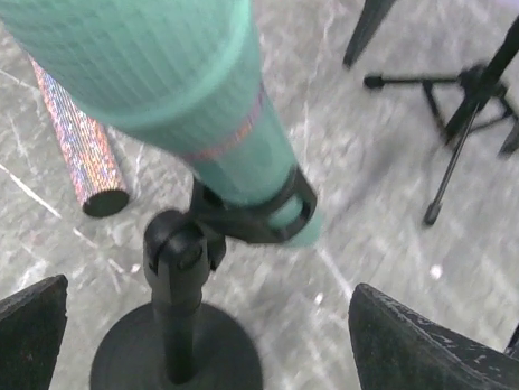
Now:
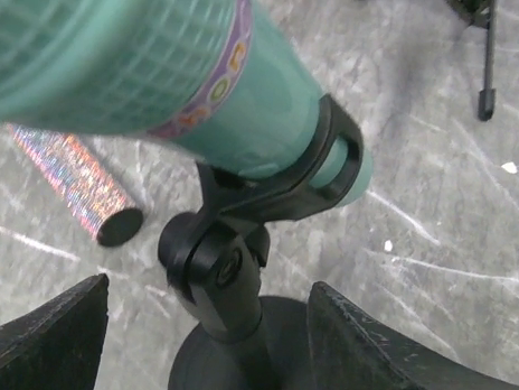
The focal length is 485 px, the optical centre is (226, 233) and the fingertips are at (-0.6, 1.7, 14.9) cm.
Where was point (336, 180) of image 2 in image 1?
[287, 228]
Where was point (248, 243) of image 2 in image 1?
[209, 247]
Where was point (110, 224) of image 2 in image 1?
[98, 197]
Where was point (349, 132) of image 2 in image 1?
[306, 196]
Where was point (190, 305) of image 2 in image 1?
[152, 274]
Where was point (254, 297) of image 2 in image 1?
[199, 291]
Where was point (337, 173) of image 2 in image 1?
[289, 222]
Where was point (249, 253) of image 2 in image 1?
[207, 255]
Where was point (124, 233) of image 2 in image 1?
[107, 209]
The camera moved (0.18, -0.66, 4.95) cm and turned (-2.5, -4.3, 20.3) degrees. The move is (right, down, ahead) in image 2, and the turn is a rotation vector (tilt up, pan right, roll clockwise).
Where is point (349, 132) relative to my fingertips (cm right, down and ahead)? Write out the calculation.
In image 1: (306, 196)
Lens distortion: small
Corrected for the turn = (306, 196) rotated by (2.5, 4.3, -20.3) degrees = (322, 142)
Disparity in x = 322 - 349 = -27 px
Pixels from centre = 322 - 226 = 96 px
Depth = (focal length * move right - pixels from centre * move ahead) / disparity = (485 * 0.18 - 96 * 4.95) / (-27) = (87.3 - 475.2) / (-27) = -387.9 / (-27) = 14.4 cm
Right of the camera = (x - centre x) * depth / focal length = (349 - 226) * 14.4 / 485 = 3.7 cm
Down from the camera = (y - centre y) * depth / focal length = (132 - 233) * 14.4 / 485 = -3.0 cm
Offset = (right, down, depth) - fingertips = (3.7, -3.0, 14.4) - (-0.6, 1.7, 14.9) = (4.3, -4.7, -0.5) cm
Between the fingers? no
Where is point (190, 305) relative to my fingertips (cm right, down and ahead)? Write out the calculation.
In image 1: (152, 274)
Lens distortion: small
Corrected for the turn = (152, 274) rotated by (2.5, 4.3, -20.3) degrees = (203, 269)
Disparity in y = 269 - 305 = -36 px
Pixels from centre = 269 - 233 = 36 px
Depth = (focal length * move down - pixels from centre * move ahead) / disparity = (485 * (-0.66) - 36 * 4.95) / (-36) = (-320.1 - 178.2) / (-36) = -498.3 / (-36) = 13.8 cm
Right of the camera = (x - centre x) * depth / focal length = (190 - 226) * 13.8 / 485 = -1.0 cm
Down from the camera = (y - centre y) * depth / focal length = (305 - 233) * 13.8 / 485 = 2.0 cm
Offset = (right, down, depth) - fingertips = (-1.0, 2.0, 13.8) - (-0.6, 1.7, 14.9) = (-0.4, 0.3, -1.1) cm
Between the fingers? yes
